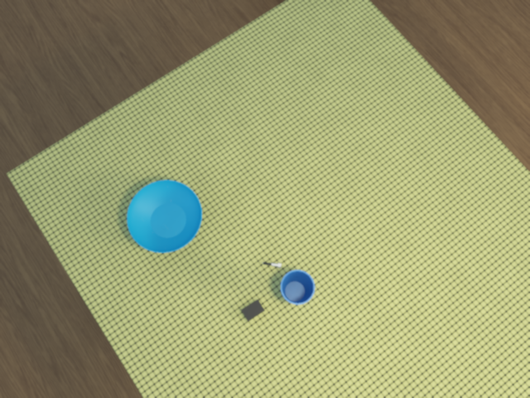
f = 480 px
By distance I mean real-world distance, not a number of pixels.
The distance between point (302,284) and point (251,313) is 13.9cm.
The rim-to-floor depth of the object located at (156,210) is 4.6cm.
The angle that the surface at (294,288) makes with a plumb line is 90°.
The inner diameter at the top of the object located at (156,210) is 17.5cm.
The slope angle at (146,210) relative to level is 39°.
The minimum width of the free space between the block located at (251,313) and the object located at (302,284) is 5.6cm.
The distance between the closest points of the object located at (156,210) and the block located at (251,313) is 19.7cm.
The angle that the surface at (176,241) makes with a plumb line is 48°.
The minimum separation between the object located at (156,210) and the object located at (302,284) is 23.2cm.
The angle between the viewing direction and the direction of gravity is 16°.
